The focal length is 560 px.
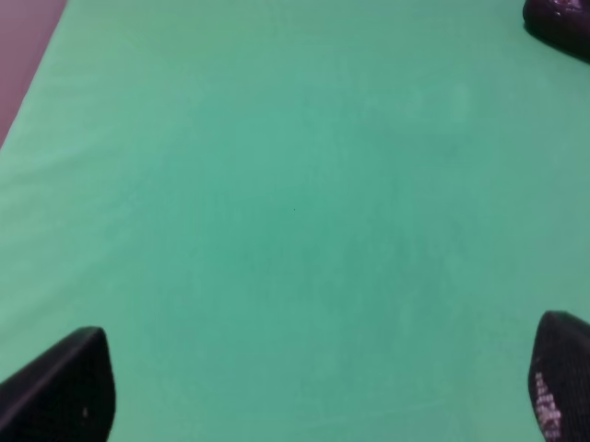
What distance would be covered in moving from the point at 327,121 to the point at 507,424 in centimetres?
24.7

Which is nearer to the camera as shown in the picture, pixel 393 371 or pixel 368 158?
pixel 393 371

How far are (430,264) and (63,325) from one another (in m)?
0.237

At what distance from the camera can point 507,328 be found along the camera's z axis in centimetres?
35.3

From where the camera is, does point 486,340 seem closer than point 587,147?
Yes

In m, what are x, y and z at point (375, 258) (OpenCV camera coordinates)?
(0.055, 0.027, 0.377)

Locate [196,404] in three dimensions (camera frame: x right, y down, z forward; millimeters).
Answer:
(-56, 107, 323)

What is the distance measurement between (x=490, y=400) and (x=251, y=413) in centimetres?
13.9

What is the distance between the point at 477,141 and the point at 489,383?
188 mm

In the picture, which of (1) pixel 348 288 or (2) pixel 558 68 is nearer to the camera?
(1) pixel 348 288

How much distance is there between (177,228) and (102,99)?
138mm

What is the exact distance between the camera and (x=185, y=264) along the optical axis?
37.1 cm

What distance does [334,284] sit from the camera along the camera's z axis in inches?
14.42

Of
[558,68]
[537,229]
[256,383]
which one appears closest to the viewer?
[256,383]

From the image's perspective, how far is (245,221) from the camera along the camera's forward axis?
1.282 feet

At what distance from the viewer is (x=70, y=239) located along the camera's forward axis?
0.379 meters

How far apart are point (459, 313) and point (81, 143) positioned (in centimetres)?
29.7

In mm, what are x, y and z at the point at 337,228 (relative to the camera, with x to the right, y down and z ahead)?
(30, 7, 389)

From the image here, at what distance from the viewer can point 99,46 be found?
0.480m

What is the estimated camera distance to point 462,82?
0.467m

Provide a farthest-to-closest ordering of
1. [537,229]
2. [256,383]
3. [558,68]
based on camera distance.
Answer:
1. [558,68]
2. [537,229]
3. [256,383]

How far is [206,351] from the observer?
34.0cm

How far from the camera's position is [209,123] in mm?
438
